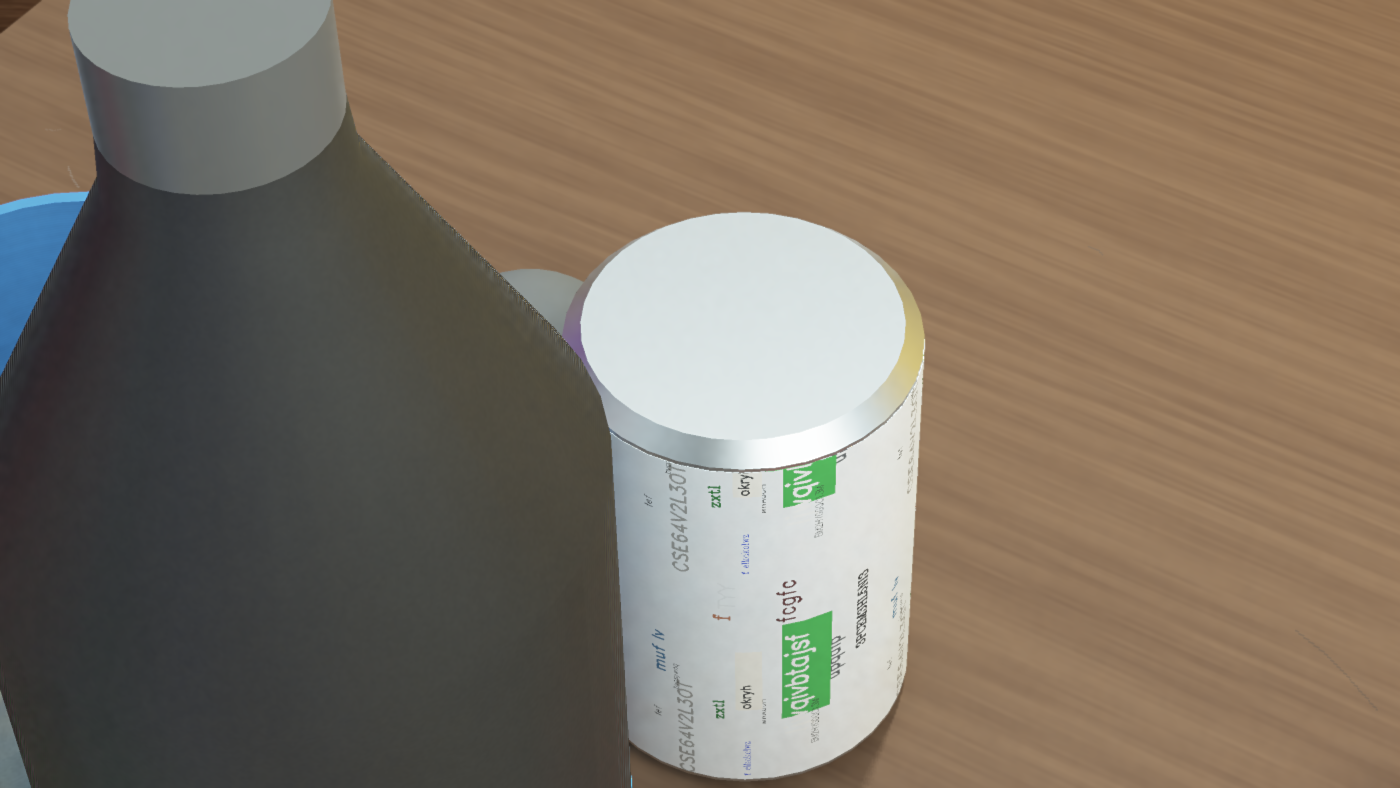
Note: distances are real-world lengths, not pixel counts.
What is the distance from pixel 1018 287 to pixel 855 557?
0.176 metres

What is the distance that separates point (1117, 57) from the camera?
31.45 inches

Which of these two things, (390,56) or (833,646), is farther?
(390,56)

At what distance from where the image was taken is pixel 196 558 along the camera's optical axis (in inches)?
13.38

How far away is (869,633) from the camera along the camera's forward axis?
0.601 metres

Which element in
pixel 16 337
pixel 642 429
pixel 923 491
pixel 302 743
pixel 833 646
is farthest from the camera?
pixel 923 491

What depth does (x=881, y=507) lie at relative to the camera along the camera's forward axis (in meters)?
0.574

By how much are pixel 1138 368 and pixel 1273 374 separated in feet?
0.111

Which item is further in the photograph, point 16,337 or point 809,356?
point 16,337

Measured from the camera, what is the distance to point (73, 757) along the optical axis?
36.5cm

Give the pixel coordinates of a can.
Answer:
[757, 486]

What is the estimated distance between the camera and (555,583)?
0.360 m

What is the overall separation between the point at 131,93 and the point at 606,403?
0.822 ft

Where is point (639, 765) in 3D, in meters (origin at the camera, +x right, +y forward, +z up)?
(-0.014, 0.629, -0.083)

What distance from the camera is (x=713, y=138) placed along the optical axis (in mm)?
777

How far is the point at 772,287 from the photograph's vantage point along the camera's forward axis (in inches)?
22.70

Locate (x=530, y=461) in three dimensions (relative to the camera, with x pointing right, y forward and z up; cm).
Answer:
(-2.2, 35.8, -0.9)

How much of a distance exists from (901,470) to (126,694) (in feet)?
0.833
